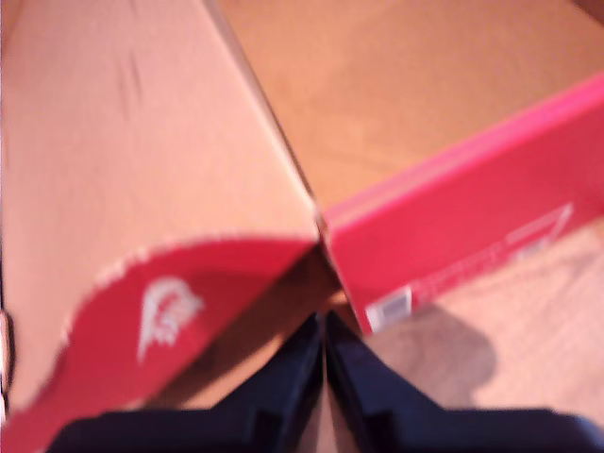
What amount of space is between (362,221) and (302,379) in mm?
38

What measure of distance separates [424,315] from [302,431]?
126 millimetres

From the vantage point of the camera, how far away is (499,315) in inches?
7.75

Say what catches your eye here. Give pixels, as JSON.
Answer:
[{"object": "red shoebox", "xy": [462, 217]}]

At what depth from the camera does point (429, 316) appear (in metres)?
0.203

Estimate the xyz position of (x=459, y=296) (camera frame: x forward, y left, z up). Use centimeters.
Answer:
(20.4, -7.0, -2.9)

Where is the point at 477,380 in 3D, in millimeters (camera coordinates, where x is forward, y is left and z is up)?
(186, -71, -63)

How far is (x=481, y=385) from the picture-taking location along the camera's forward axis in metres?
0.185

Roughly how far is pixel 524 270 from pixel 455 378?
0.062 m

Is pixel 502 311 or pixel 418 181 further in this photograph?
pixel 502 311

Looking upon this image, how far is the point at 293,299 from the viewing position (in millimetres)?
219

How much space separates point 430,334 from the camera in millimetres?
199

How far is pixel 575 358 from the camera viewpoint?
0.600ft

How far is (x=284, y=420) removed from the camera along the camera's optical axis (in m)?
0.074

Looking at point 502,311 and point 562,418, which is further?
point 502,311

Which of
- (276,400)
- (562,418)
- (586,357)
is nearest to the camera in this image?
(562,418)

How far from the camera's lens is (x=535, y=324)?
7.58 inches
